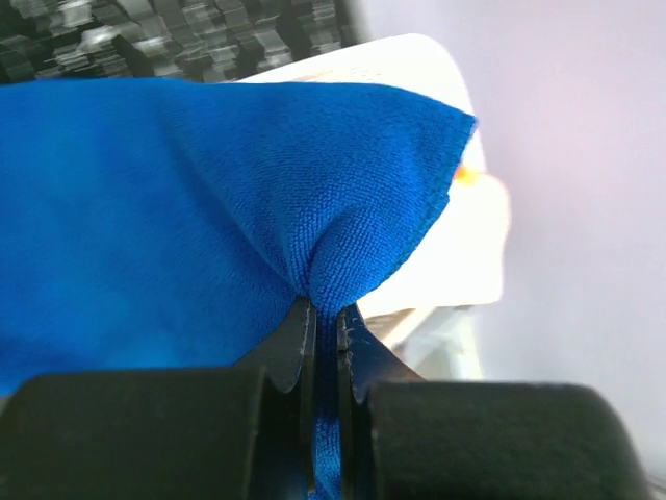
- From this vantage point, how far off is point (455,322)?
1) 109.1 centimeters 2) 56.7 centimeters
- 2)
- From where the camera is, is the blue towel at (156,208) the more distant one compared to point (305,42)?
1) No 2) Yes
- 1)
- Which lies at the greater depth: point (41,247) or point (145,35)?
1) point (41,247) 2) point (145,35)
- 2)
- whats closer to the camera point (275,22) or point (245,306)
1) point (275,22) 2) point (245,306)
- 2)
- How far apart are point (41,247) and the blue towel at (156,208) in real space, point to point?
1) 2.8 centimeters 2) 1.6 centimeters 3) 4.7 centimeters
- 3)
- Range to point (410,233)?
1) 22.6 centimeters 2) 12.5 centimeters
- 2)
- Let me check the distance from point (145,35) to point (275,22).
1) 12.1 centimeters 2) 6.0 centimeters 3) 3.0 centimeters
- 1)
